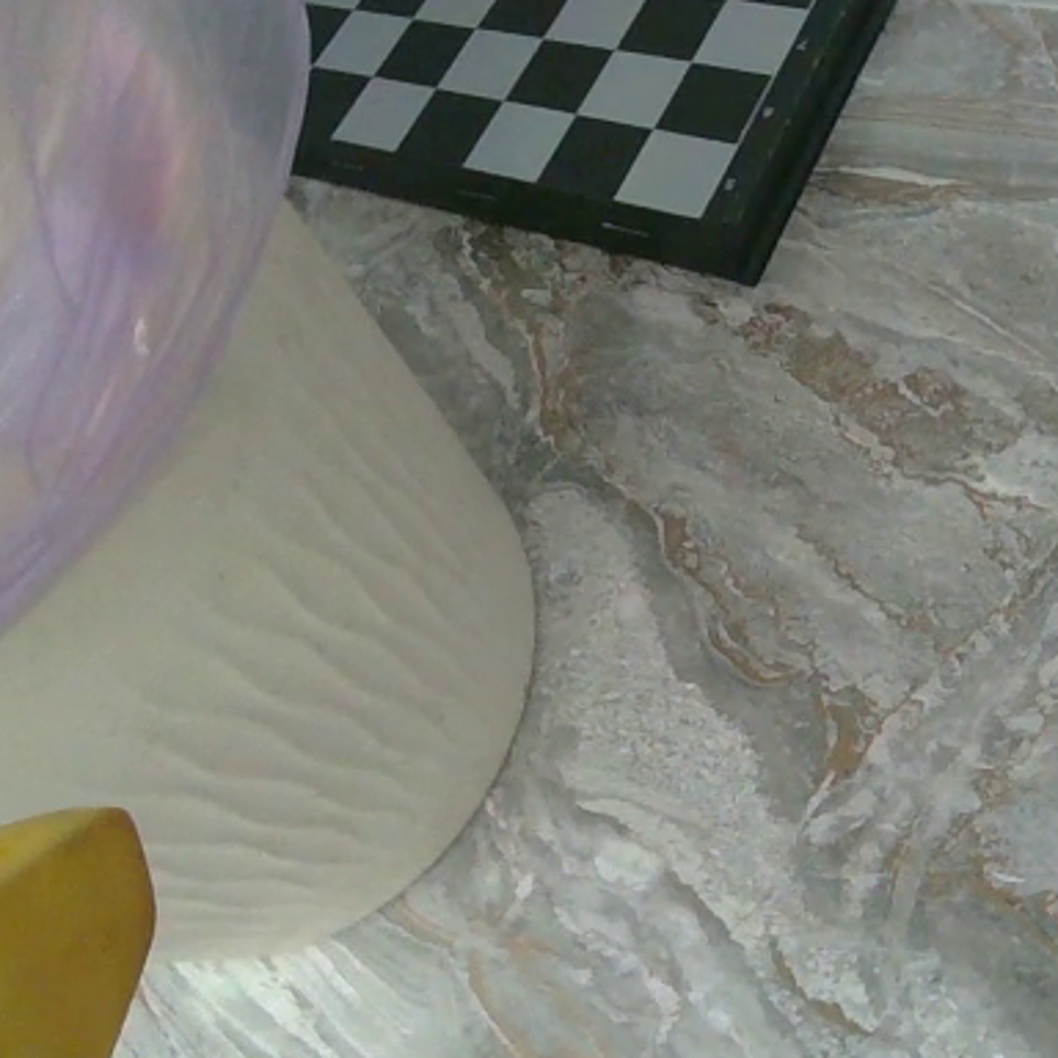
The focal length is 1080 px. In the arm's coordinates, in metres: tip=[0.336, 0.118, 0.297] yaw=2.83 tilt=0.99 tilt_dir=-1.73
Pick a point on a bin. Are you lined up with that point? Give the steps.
Bin: pixel (196, 701)
Going straight down, the gripper lands at: (892, 1014)
Offset right in the image ≈ -0.145 m
Offset up in the image ≈ 0.063 m
Image right, in the arm's axes = (cos(yaw), sin(yaw)) = (cos(2.83), sin(2.83)) = (-0.952, 0.307)
Image up, in the arm's axes = (-sin(yaw), cos(yaw)) = (-0.307, -0.952)
Move = offset right × image right + offset up × image up = -0.145 × (-0.952, 0.307) + 0.063 × (-0.307, -0.952) = (0.119, -0.104) m
New position = tip + move = (0.336, 0.118) + (0.119, -0.104) = (0.455, 0.014) m
Length of the move = √(0.119² + (-0.104)²) = 0.158 m
Lined up (within 0.02 m)? 0.158 ≥ 0.02, so no
